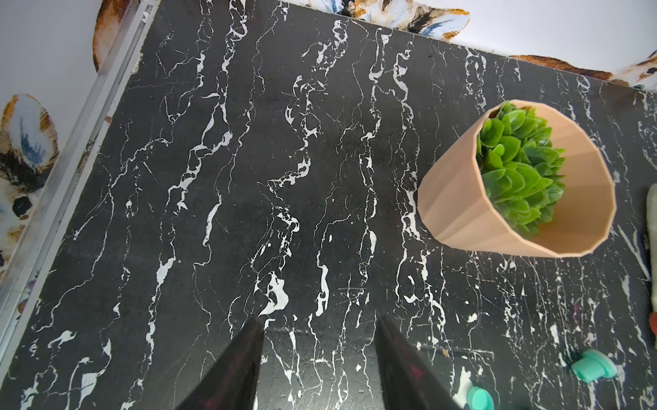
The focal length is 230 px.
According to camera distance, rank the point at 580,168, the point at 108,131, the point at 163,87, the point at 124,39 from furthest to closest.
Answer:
1. the point at 124,39
2. the point at 163,87
3. the point at 108,131
4. the point at 580,168

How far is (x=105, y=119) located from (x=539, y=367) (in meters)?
0.59

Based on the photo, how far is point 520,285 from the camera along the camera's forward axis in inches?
11.59

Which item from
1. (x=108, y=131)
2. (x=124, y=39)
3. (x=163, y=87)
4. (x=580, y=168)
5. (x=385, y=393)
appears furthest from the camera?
(x=124, y=39)

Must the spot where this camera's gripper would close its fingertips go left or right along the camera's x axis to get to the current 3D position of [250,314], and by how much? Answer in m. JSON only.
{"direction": "left", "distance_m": 0.076}

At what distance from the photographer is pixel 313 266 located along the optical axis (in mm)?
267

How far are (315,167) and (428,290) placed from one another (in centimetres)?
19.9

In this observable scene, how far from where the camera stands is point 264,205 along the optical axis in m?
0.28

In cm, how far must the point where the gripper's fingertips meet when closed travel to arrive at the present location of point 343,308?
17.8

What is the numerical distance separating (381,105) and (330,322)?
280mm

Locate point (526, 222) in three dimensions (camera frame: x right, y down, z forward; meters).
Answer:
(0.183, 0.019, 0.205)

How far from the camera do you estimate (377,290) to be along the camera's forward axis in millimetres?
270

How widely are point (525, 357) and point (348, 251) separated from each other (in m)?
0.24

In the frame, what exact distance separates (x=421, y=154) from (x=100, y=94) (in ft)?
1.41

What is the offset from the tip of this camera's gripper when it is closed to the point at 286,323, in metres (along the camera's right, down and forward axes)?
(-0.038, 0.075, 0.153)

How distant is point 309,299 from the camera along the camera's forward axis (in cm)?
25.7

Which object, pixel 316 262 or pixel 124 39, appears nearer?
pixel 316 262

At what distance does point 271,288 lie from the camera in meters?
0.26

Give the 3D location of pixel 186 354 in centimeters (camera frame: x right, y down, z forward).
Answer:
(-13.5, 14.5, 23.0)

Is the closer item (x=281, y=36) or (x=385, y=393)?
(x=385, y=393)

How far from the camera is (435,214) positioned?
0.26 metres

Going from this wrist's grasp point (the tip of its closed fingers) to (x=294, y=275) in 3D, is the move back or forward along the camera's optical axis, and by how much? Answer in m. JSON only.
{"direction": "forward", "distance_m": 0.166}

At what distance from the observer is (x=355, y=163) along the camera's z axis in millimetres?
307

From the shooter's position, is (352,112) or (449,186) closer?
(449,186)

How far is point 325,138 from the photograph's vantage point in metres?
0.31

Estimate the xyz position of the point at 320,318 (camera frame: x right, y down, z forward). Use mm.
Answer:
(-1, 122, 254)

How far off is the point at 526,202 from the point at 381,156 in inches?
6.40
